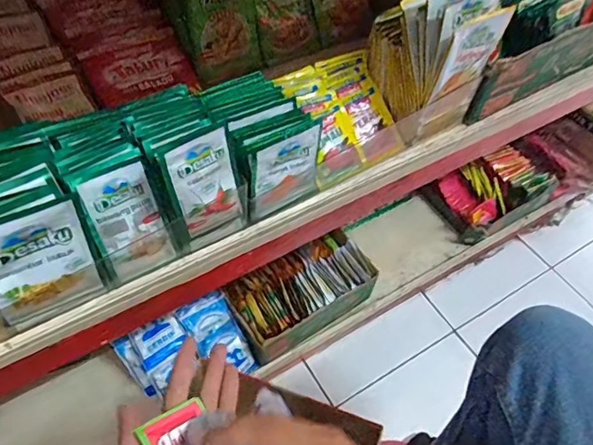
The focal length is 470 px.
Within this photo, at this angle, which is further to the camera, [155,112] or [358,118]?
[358,118]

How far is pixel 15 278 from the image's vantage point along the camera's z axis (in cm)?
34.4

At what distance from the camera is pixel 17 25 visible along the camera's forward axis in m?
0.53

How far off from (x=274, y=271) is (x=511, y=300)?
56.1 centimetres

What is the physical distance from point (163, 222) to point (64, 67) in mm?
241

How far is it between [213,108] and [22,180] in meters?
0.19

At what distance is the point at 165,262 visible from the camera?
1.424ft

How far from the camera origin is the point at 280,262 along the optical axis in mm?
822

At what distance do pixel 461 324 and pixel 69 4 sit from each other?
34.30 inches

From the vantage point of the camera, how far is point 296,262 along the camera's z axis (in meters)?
0.83

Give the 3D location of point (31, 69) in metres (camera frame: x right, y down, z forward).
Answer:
(-0.297, -0.171, 0.517)

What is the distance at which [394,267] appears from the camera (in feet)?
3.10

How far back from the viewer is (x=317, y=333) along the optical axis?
856 mm

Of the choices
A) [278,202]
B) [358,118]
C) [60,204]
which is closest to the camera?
[60,204]

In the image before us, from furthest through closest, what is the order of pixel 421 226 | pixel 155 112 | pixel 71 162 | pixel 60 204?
pixel 421 226
pixel 155 112
pixel 71 162
pixel 60 204

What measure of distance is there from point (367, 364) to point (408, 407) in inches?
4.85

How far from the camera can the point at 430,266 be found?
95.8 centimetres

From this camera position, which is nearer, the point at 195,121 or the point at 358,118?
the point at 195,121

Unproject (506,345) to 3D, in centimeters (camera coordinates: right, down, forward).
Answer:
(20.5, 12.0, 46.6)

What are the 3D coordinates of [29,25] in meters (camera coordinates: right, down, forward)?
(-0.310, -0.229, 0.538)

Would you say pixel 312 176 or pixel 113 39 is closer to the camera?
pixel 312 176

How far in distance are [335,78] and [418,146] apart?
122 millimetres

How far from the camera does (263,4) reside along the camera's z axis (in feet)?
1.97
